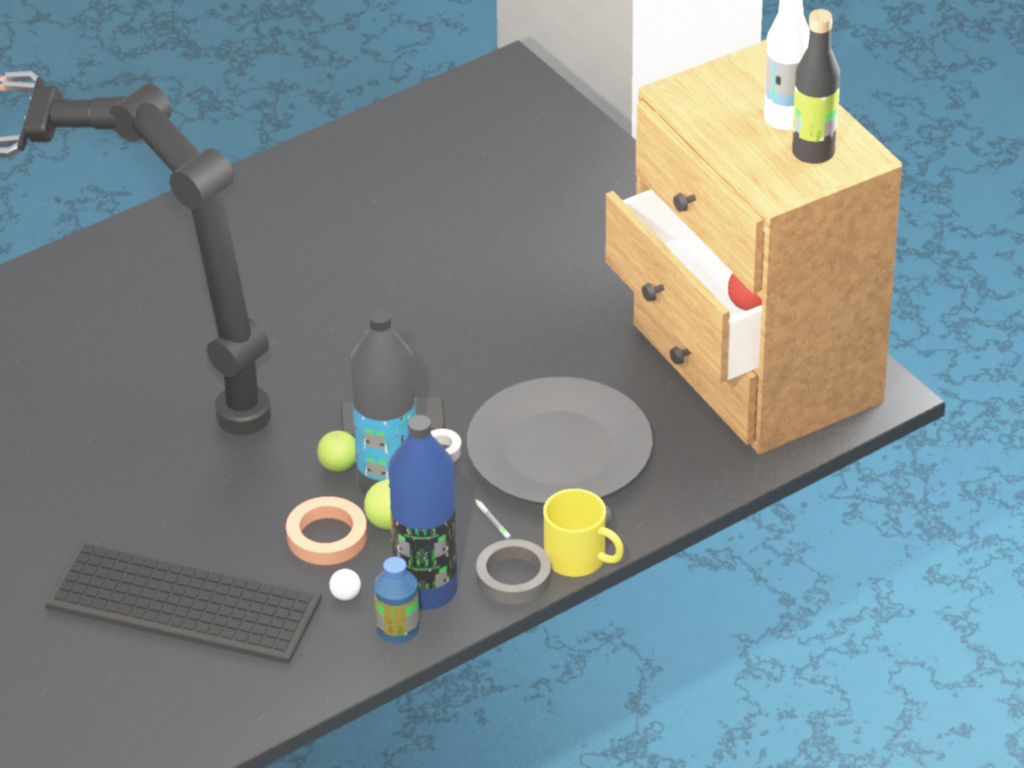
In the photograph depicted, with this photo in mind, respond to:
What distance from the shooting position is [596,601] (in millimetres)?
6157

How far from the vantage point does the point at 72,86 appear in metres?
7.212

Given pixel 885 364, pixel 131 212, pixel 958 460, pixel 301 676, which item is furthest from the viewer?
pixel 958 460

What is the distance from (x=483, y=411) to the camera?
5362 mm

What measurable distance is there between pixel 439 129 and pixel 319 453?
803 mm

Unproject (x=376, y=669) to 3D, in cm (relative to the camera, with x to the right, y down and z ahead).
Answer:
(-18.4, 38.7, 501.1)

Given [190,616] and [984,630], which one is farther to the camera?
[984,630]

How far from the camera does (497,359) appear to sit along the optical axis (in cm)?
547.4

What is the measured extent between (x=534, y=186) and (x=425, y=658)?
102.3cm

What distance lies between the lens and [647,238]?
5.241 m

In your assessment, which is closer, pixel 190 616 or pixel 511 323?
pixel 190 616

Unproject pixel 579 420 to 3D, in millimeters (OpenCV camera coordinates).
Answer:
(98, 53, 5368)

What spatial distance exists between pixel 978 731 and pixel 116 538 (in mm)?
1532

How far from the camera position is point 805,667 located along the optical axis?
237.80 inches

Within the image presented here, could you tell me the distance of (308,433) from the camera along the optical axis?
536.0 cm

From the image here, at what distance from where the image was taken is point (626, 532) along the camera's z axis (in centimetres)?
520.1

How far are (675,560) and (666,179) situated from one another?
1154 millimetres
